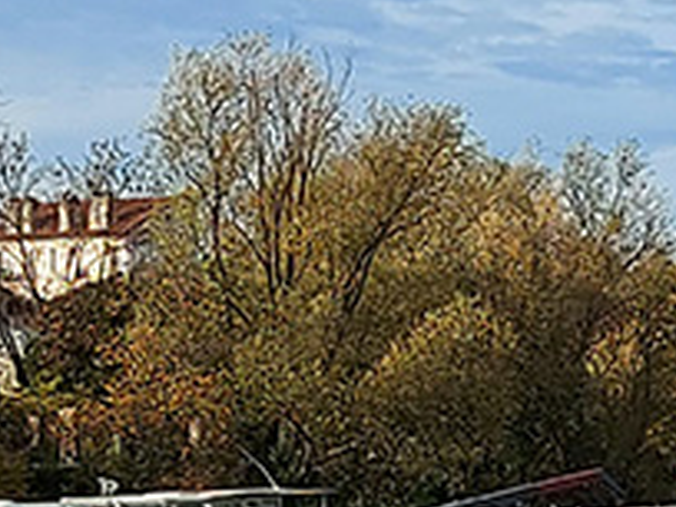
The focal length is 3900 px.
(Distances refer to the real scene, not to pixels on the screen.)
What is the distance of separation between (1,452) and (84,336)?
5919 millimetres

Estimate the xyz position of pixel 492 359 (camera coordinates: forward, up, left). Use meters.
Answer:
(54.47, -1.47, -2.18)

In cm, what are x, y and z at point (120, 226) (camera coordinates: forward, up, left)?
(6959, 46, 370)

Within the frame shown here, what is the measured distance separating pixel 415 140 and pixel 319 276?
312cm

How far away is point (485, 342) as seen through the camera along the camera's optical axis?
54.2 meters

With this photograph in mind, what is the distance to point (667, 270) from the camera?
61719 mm

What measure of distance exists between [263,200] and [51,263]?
13.3 m

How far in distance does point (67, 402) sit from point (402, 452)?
4851mm

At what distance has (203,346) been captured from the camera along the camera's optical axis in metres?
55.2

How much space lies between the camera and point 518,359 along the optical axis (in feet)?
183

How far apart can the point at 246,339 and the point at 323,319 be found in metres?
1.09

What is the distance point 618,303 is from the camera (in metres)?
59.6

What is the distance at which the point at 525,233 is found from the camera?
192ft

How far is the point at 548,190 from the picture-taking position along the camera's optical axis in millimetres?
64913

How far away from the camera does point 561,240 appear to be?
60.8 metres

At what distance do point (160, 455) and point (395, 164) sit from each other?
249 inches

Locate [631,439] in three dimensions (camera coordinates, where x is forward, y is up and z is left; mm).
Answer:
(57772, -2750, -4366)

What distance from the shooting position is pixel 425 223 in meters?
57.6
